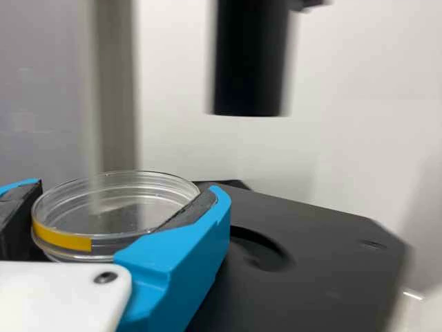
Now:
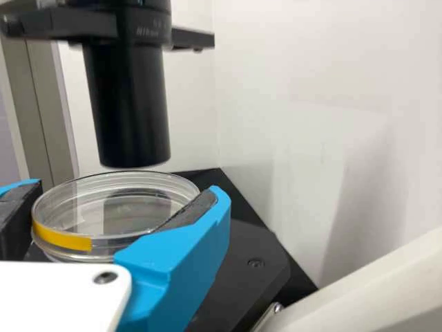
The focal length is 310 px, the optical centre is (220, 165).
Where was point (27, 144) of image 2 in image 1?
[100, 81]
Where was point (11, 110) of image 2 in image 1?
[85, 39]
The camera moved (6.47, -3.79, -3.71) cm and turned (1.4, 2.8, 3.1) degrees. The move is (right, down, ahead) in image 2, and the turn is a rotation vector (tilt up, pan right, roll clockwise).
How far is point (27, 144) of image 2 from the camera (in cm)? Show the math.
In image 1: (100, 81)
Lens distortion: small
Corrected for the turn = (100, 81) rotated by (-1.4, -2.8, -3.1) degrees = (79, 95)
Shift in x = 79 − 27 = 52 px
Pixels from centre = 79 − 220 = -141 px
Depth = (focal length × move right − pixels from centre × move ahead) / shift = (310 × 6.47 − (-141) × (-3.71)) / 52 = (2005.7 − 523.11) / 52 = 1482.59 / 52 = 28.5 cm
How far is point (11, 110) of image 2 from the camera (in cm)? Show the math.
In image 1: (85, 39)
Lens distortion: small
Corrected for the turn = (85, 39) rotated by (-1.4, -2.8, -3.1) degrees = (61, 53)
Shift in y = 53 − 110 = -57 px
Pixels from centre = 53 − 165 = -112 px
Depth = (focal length × move down − pixels from centre × move ahead) / shift = (310 × (-3.79) − (-112) × (-3.71)) / (-57) = (-1174.9 − 415.52) / (-57) = -1590.42 / (-57) = 27.9 cm
